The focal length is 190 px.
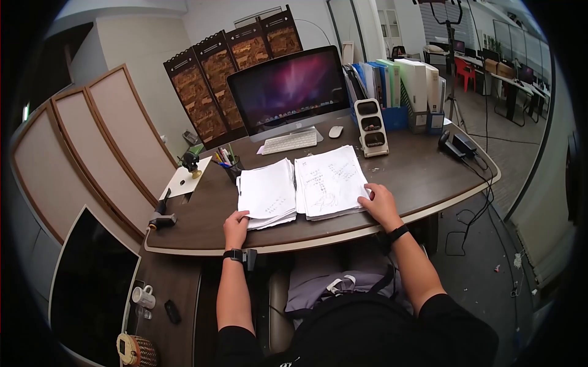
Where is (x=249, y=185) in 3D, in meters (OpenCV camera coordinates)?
(-0.177, 0.032, 0.739)

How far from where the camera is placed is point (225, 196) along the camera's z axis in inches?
32.00

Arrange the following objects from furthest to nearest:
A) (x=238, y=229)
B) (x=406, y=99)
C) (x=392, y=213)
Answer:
(x=406, y=99) → (x=238, y=229) → (x=392, y=213)

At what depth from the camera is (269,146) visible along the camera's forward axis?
978mm

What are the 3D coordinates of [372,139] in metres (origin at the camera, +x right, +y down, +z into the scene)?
(0.341, -0.167, 0.762)

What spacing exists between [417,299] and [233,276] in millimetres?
467

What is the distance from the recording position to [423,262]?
12.97 inches

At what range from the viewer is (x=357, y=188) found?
592 mm

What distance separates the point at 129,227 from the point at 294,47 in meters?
2.40

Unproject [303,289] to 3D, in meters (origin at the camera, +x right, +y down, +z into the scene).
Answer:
(0.035, 0.382, 0.562)

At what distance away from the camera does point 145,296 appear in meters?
0.49

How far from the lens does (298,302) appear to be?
0.52 metres

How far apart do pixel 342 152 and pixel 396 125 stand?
0.34 m

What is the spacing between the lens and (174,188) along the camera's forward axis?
97.0 cm

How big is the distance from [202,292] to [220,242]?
249 millimetres

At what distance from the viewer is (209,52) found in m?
1.98

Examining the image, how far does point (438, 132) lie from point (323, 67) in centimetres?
63.8

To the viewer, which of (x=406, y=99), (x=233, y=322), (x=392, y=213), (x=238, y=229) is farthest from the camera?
(x=406, y=99)

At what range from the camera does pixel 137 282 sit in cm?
58.4

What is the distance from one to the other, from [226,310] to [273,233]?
0.933 ft

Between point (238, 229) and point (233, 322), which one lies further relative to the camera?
point (238, 229)

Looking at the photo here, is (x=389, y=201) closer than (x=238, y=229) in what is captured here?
Yes
